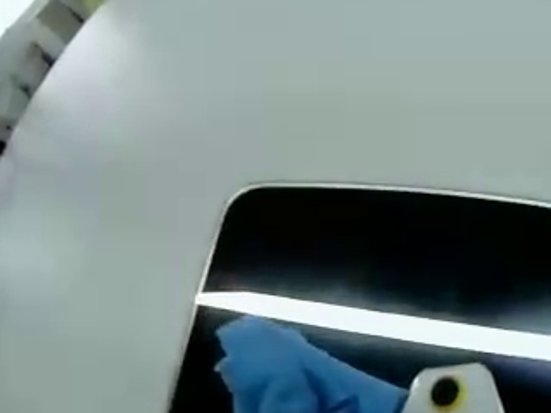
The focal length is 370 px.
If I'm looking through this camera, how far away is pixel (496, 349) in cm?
Maybe 10.2 cm.
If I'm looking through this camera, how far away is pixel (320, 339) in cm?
Maybe 13.2 cm.
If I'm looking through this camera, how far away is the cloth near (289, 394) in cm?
Maybe 10.0 cm.
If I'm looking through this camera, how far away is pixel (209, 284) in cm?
Maybe 16.9 cm.
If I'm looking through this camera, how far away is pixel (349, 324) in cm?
Maybe 13.0 cm.
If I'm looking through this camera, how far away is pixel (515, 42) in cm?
Maybe 16.4 cm.
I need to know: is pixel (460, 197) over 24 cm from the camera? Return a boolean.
false
